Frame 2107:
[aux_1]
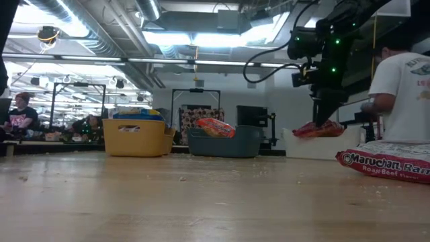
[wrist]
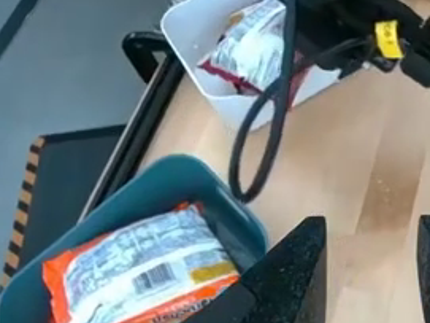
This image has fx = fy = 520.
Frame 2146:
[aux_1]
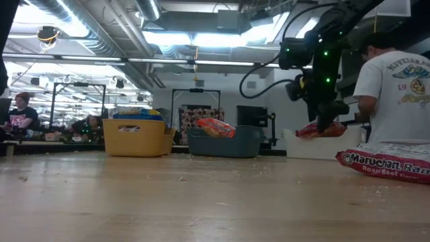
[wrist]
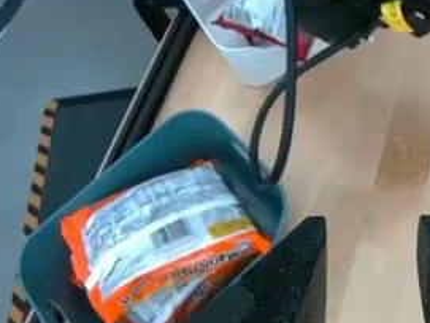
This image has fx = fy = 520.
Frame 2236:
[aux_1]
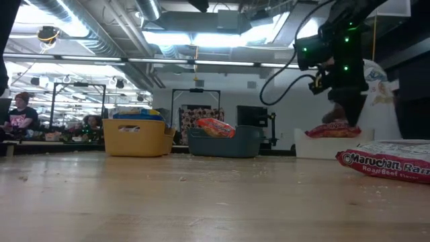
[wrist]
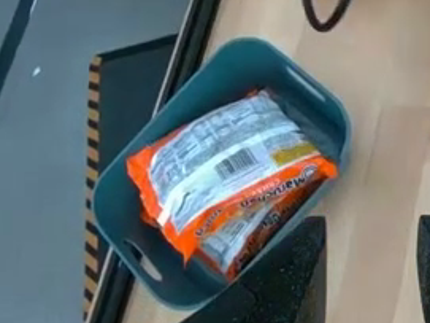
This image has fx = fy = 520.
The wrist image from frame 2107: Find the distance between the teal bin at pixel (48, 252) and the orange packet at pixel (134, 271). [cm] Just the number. 9.0
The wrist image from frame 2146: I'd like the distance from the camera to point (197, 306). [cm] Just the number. 43.2
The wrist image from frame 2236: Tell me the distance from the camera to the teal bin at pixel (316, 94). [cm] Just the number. 41.0
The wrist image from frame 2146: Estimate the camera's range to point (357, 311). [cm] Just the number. 42.7
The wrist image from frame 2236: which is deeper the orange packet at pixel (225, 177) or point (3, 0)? point (3, 0)
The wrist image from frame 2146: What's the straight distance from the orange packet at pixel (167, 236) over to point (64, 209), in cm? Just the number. 10.7
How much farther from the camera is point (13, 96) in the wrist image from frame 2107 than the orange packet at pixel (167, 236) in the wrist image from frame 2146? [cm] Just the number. 145.6
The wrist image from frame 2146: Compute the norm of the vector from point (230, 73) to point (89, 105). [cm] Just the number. 118.1
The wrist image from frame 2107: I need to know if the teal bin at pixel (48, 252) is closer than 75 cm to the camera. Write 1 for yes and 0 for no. 1
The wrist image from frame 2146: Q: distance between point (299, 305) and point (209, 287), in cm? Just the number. 36.5
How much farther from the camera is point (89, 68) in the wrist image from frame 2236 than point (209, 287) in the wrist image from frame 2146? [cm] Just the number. 130.7
